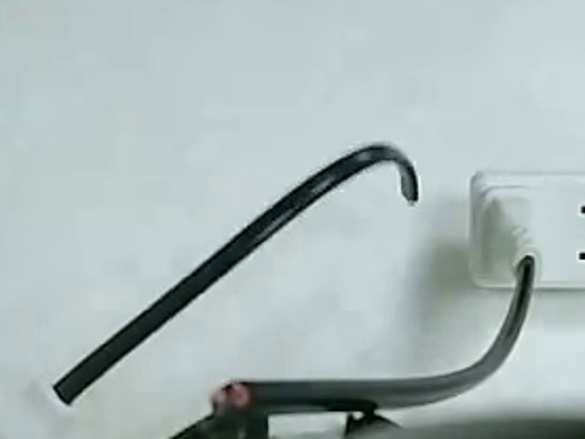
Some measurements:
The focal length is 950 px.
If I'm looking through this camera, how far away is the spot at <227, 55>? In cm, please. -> 34.9 centimetres, roughly.
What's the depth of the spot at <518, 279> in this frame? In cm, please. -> Roughly 25.1 centimetres.
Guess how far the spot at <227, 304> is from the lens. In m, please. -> About 0.278 metres from the camera.
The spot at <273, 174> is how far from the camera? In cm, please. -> The depth is 30.9 centimetres.
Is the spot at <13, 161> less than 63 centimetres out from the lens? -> Yes
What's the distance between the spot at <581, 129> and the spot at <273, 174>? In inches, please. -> It comes to 3.9 inches.
